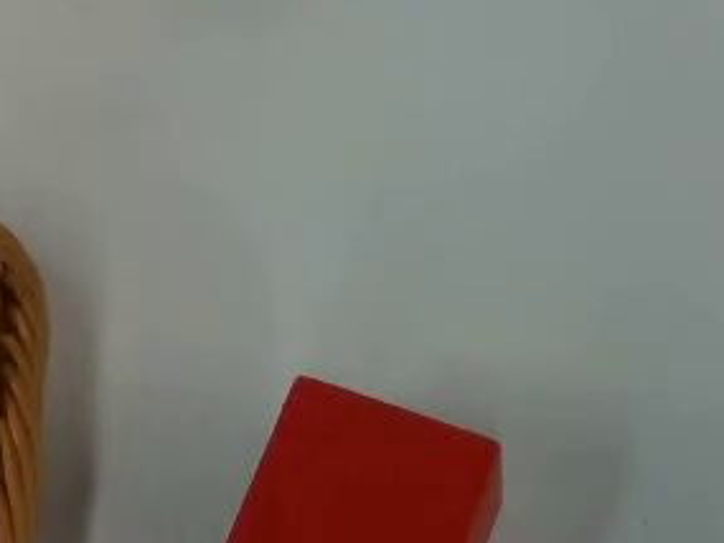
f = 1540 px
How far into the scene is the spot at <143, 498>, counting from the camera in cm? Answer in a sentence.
The spot at <143, 498> sits about 39.0 cm away.

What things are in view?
A red block, a ridged tan-brown object, a pale surface

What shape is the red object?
It is a rectangular block with slightly rounded edges.

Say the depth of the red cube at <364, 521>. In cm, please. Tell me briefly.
Roughly 33.3 cm from the viewpoint.

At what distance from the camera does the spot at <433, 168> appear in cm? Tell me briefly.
Approximately 42.4 cm.

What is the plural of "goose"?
Geese

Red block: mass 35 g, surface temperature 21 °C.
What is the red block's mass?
The red block's mass is 35 g.

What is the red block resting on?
The red block is on a plain, pale grey surface.

